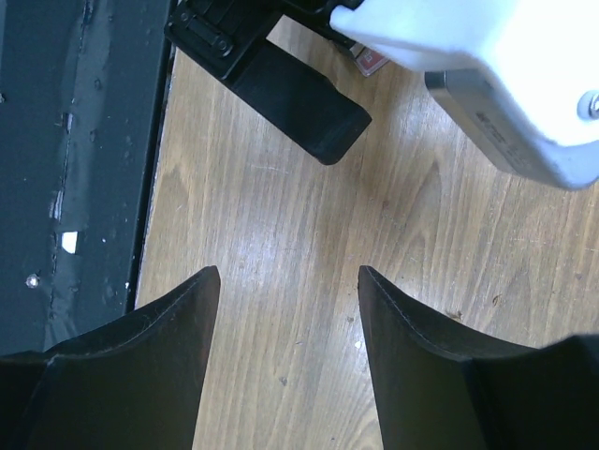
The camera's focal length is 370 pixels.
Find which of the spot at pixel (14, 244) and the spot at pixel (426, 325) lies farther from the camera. the spot at pixel (14, 244)
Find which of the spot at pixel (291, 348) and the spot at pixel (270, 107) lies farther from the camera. the spot at pixel (291, 348)
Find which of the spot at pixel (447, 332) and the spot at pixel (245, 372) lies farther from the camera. the spot at pixel (245, 372)
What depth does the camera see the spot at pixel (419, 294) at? 23.7 cm
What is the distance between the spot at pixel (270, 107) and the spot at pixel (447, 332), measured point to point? 9.0 cm
